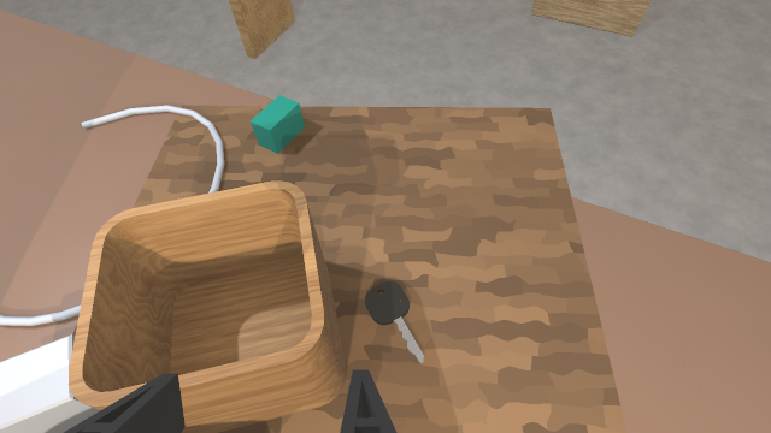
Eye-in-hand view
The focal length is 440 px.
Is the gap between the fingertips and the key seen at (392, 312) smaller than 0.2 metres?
yes
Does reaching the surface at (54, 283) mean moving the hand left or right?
left
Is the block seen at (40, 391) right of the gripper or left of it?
left
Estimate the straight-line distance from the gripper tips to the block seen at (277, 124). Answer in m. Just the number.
0.274
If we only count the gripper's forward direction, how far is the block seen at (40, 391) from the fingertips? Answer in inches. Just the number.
3.8
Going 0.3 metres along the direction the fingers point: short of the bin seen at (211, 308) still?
no
